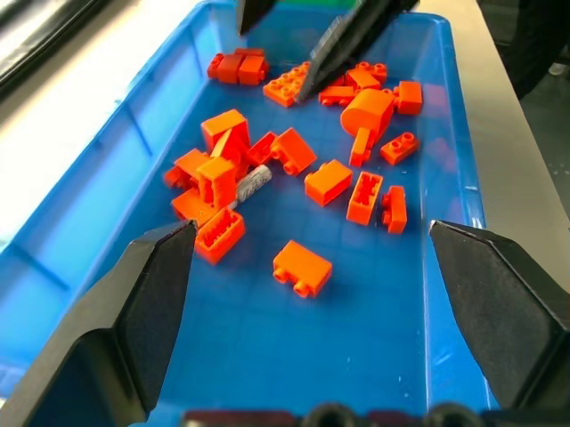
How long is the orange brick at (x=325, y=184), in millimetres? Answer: 33 millimetres
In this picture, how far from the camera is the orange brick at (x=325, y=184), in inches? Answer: 9 inches
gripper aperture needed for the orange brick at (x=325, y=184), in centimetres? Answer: 2 centimetres
